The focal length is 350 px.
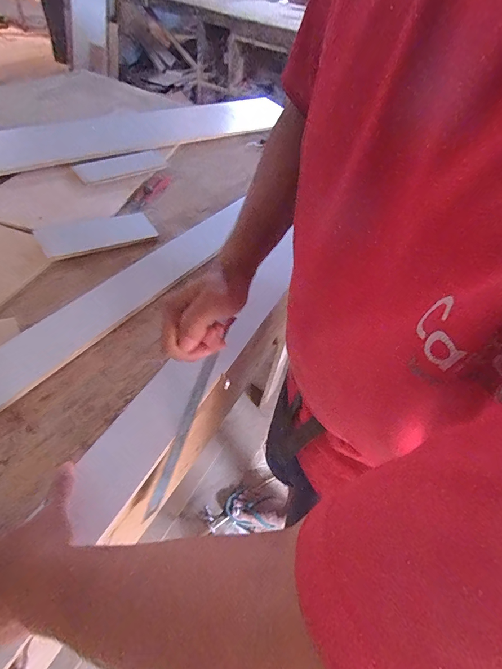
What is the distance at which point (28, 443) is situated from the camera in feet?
1.46

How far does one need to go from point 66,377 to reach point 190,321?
10.51 inches

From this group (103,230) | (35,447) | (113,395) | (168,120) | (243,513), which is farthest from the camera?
(168,120)

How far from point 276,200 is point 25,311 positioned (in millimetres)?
423

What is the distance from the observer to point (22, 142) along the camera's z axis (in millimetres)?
983

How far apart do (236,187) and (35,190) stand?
1.485 ft

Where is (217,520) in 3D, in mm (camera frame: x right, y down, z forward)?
(-104, 578, 1097)

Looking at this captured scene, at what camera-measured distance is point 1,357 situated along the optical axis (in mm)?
507

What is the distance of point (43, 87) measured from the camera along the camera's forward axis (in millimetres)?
1193

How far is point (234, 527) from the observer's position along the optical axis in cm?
110.1

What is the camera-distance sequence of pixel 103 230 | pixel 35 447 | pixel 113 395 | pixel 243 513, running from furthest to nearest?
pixel 243 513 > pixel 103 230 > pixel 113 395 > pixel 35 447

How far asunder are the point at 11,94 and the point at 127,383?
1171mm

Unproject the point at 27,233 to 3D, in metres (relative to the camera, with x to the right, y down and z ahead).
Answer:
(-0.424, -0.192, 0.672)

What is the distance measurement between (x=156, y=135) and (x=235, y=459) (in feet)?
3.83

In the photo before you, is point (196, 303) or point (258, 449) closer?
point (196, 303)

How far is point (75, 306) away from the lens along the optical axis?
57.3 centimetres

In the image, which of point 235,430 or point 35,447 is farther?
point 235,430

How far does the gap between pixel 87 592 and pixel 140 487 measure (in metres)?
0.18

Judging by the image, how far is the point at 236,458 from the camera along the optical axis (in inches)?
48.79

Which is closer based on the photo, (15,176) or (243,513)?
(15,176)

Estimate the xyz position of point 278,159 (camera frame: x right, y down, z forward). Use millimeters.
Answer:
(31, -204, 413)

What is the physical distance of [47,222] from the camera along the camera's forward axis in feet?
2.30

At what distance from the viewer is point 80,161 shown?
2.776ft
